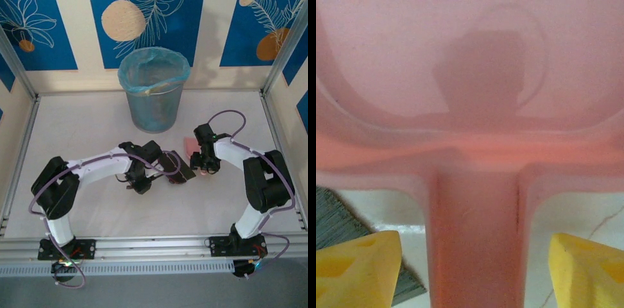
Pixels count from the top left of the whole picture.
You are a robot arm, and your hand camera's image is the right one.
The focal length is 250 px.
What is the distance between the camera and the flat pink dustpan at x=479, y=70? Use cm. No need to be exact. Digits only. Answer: 9
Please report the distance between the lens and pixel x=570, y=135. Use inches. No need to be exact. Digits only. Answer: 4
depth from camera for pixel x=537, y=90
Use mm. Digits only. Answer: 86
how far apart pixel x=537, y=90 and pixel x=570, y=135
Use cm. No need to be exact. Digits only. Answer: 2
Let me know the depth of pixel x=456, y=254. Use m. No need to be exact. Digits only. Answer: 0.08
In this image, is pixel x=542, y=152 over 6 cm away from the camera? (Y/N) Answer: Y
